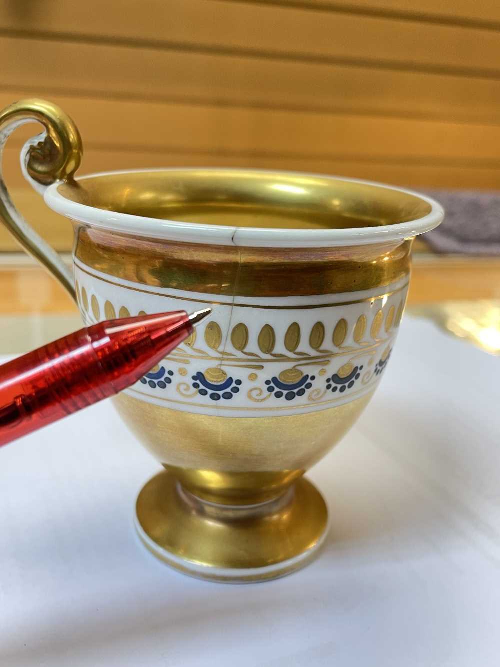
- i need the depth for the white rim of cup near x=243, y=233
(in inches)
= 6.6
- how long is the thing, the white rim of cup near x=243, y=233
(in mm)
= 73
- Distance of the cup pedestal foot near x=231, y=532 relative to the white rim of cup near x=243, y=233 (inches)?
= 3.2
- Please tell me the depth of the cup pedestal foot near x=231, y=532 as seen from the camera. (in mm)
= 215
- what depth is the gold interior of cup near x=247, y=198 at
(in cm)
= 24.8
